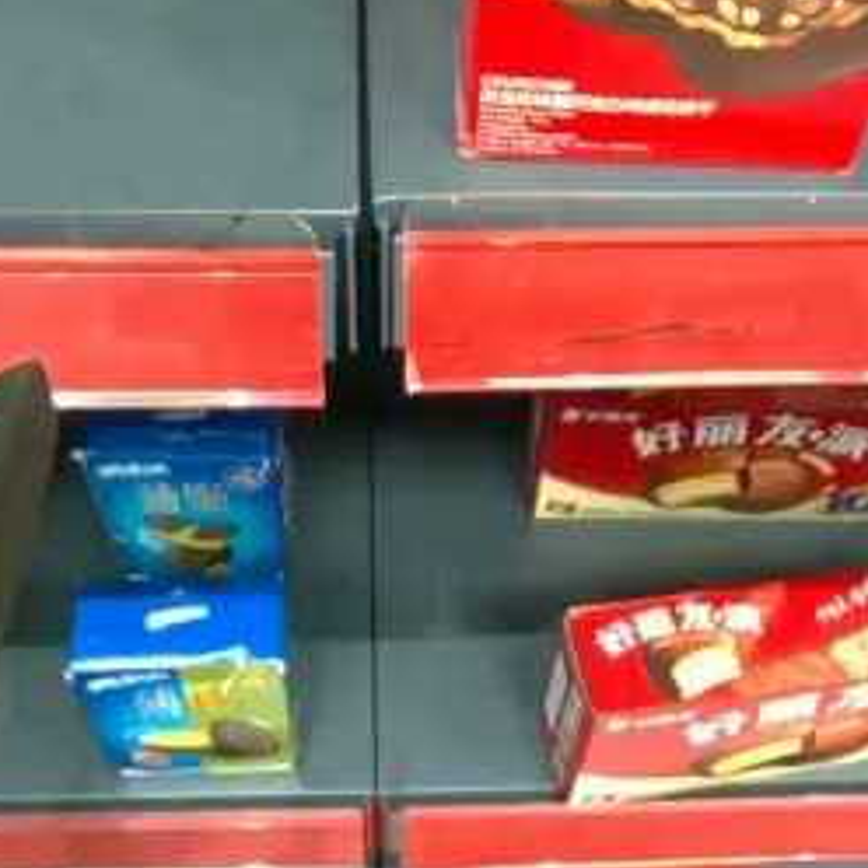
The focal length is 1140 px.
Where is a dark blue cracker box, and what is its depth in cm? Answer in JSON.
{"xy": [187, 470], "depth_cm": 58.1}
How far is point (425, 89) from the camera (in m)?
0.318
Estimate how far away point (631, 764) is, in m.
0.567
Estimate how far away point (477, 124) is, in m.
0.281
